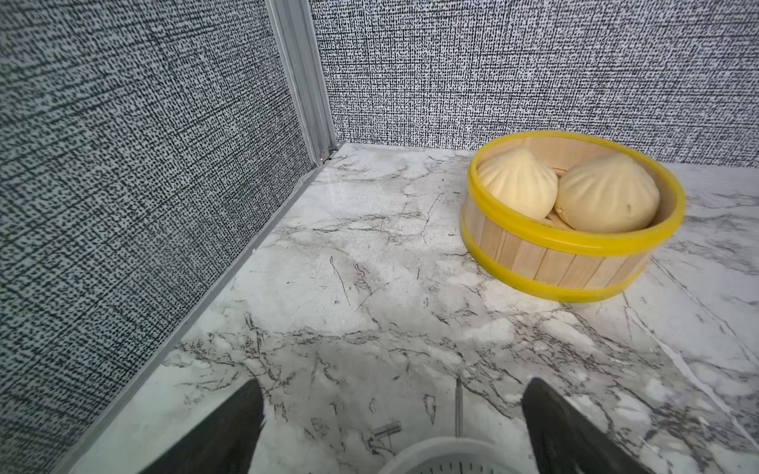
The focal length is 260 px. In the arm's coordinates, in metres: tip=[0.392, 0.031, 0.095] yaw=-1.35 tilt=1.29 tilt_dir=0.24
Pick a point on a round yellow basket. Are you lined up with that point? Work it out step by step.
Round yellow basket: pixel (570, 265)
Where the gripper would land if lowered straight down: (398, 458)
Offset right in the image ≈ 0.130 m
Offset up in the image ≈ 0.096 m
Image right, in the arm's axes = (cos(yaw), sin(yaw)) = (cos(-1.35), sin(-1.35)) = (0.219, -0.976)
Image up, in the arm's axes = (-sin(yaw), cos(yaw)) = (0.976, 0.219)
Move = offset right × image right + offset up × image up = 0.130 × (0.219, -0.976) + 0.096 × (0.976, 0.219) = (0.122, -0.106) m
New position = tip + move = (0.392, 0.031) + (0.122, -0.106) = (0.514, -0.075) m
Distance to move = √(0.122² + (-0.106)²) = 0.162 m
Lined up (within 0.02 m)? 0.162 ≥ 0.02, so no
